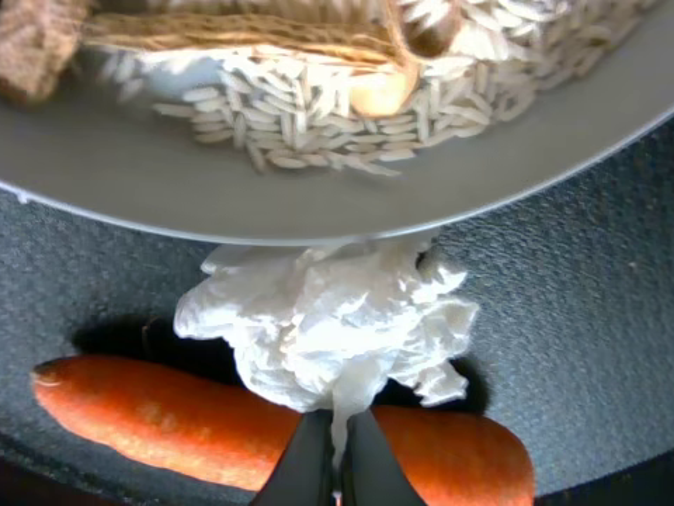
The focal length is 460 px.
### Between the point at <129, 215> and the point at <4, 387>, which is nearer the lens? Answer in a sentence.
Between the point at <4, 387> and the point at <129, 215>, the one that comes first in depth is the point at <129, 215>.

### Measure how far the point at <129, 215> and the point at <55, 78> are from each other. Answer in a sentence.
The Euclidean distance from the point at <129, 215> to the point at <55, 78> measures 1 in.

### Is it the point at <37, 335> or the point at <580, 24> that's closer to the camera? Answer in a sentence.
Of the point at <580, 24> and the point at <37, 335>, the one nearer the lens is the point at <580, 24>.

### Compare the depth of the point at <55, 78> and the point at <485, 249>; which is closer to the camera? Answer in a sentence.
The point at <55, 78> and the point at <485, 249> differ in depth, and the closer of them is the point at <55, 78>.

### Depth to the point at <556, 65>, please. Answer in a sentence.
The estimated depth of the point at <556, 65> from the camera is 3 in.

